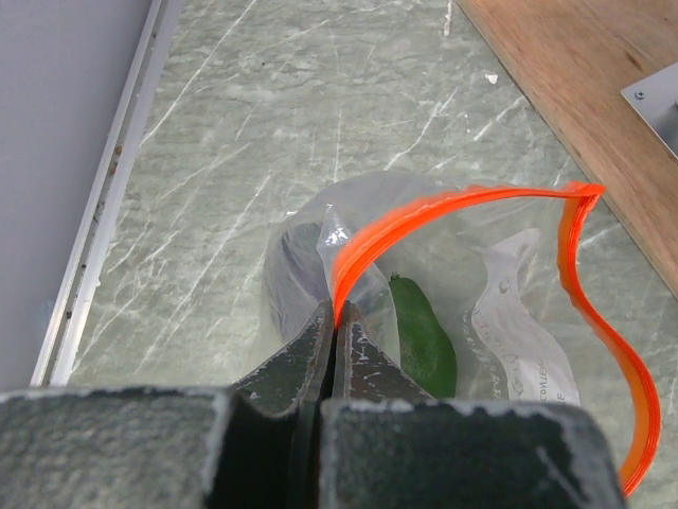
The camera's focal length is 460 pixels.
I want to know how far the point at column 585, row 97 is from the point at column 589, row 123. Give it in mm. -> Around 27 millimeters, point to point.
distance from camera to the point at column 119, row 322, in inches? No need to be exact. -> Roughly 15 inches.
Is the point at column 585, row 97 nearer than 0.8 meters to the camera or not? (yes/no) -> Yes
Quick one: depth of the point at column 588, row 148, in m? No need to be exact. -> About 0.37 meters.
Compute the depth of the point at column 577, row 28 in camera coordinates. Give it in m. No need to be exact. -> 0.41 meters or so.
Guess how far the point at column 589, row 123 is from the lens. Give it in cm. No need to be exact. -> That's 38 centimeters.
